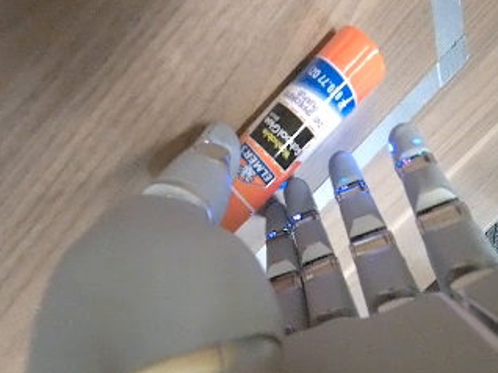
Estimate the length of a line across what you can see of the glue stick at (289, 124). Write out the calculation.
True size ≈ 2.8 cm
Endpoints: (265, 102), (314, 148)
Apparent size = √((314 - 265)² + (148 - 102)²) = 67 px
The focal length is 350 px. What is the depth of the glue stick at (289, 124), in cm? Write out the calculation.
Depth = focal length × true size / apparent size = 350 × 2.8 / 67 = 14.6 cm
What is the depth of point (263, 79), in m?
0.151
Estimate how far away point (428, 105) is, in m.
0.217
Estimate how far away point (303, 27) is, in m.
0.146
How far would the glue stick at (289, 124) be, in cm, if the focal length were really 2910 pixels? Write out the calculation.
Depth = focal length × true size / apparent size = 2910 × 2.8 / 67 = 121.6 cm
